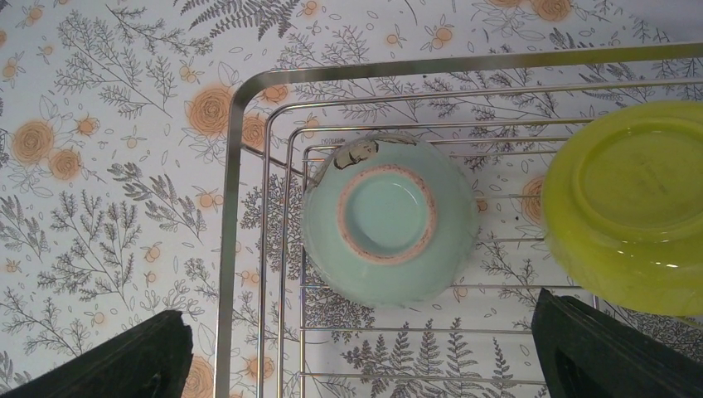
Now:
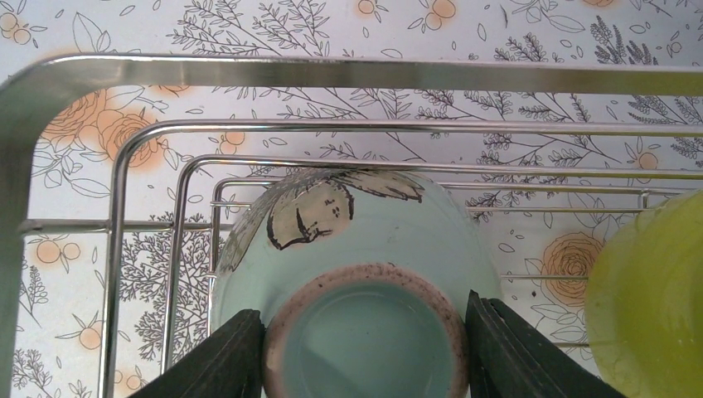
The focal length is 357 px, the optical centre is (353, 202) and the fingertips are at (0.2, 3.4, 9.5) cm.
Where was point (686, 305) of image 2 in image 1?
[577, 178]
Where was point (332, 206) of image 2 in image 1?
[367, 148]
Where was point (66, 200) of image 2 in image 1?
[215, 169]
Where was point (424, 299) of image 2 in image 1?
[412, 180]
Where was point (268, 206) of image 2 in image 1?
[333, 155]
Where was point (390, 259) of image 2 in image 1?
[394, 163]
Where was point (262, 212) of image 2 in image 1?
[330, 159]
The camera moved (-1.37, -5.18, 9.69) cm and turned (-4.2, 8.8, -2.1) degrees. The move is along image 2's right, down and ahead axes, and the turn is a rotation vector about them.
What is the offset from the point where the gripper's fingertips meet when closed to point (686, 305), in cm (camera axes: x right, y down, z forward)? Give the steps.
Match in image 1: (577, 178)
Lens distortion: small
Corrected for the turn = (577, 178) rotated by (4.2, -8.8, 2.1) degrees = (509, 161)
Disparity in x = 509 - 686 = -177 px
Pixels from centre = 509 - 353 = 156 px
Depth = (focal length * move right - pixels from centre * move ahead) / disparity = (357 * (-1.37) - 156 * 9.69) / (-177) = (-489.09 - 1511.64) / (-177) = -2000.73 / (-177) = 11.3 cm
Right of the camera ~ 10.7 cm
Down from the camera ~ 3.3 cm
Offset = (right, down, depth) - fingertips = (10.7, 3.3, 11.3) - (0.2, 3.4, 9.5) = (10.5, -0.1, 1.8) cm
Between the fingers? no
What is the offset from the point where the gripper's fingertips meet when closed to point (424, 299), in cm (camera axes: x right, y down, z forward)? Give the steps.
Match in image 1: (412, 180)
Lens distortion: small
Corrected for the turn = (412, 180) rotated by (4.2, -8.8, 2.1) degrees = (358, 155)
Disparity in y = 155 - 299 = -144 px
Pixels from centre = 155 - 202 = -47 px
Depth = (focal length * move down - pixels from centre * move ahead) / disparity = (357 * (-5.18) - (-47) * 9.69) / (-144) = (-1849.26 - (-455.43)) / (-144) = -1393.83 / (-144) = 9.7 cm
Right of the camera = (x - centre x) * depth / focal length = (424 - 353) * 9.7 / 357 = 1.9 cm
Down from the camera = (y - centre y) * depth / focal length = (299 - 202) * 9.7 / 357 = 2.6 cm
Offset = (right, down, depth) - fingertips = (1.9, 2.6, 9.7) - (0.2, 3.4, 9.5) = (1.7, -0.8, 0.2) cm
Between the fingers? maybe
